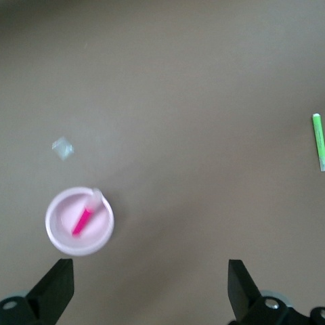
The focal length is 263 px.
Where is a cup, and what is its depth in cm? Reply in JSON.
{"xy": [58, 237], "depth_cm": 38.6}
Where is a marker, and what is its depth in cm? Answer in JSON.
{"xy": [83, 219], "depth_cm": 41.5}
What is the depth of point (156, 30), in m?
0.518
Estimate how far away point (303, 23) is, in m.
0.613
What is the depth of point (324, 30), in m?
0.628
